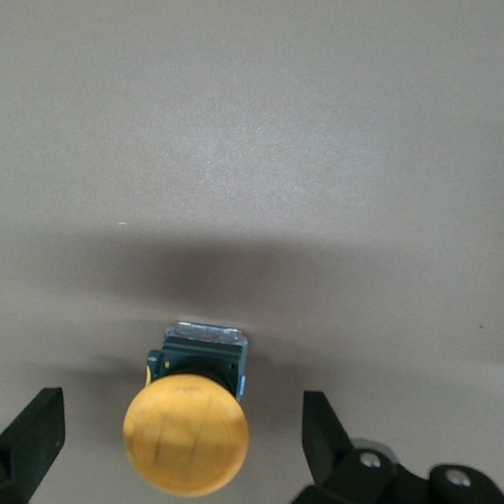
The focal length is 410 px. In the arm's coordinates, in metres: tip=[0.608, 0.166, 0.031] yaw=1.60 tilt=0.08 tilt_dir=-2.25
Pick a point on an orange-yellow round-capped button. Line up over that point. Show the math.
Orange-yellow round-capped button: at (184, 427)
Going straight down, the gripper lands at: (187, 401)
Gap right in the image ≈ 0.004 m
Gap up in the image ≈ 0.010 m (as if seen from straight overhead; perspective puts the point's pixel below the landing spot)
Image right, in the arm's axes = (cos(yaw), sin(yaw)) = (cos(1.60), sin(1.60)) = (-0.029, 1.000)
Image up, in the arm's axes = (-sin(yaw), cos(yaw)) = (-1.000, -0.029)
Move = gap right × image right + gap up × image up = 0.004 × (-0.029, 1.000) + 0.010 × (-1.000, -0.029) = (-0.010, 0.004) m
Goal = tip + move = (0.608, 0.166) + (-0.010, 0.004) = (0.598, 0.170) m
Length of the move = √((-0.010)² + 0.004²) = 0.011 m
Lined up before the move (within 0.02 m)? 0.011 < 0.02, so yes
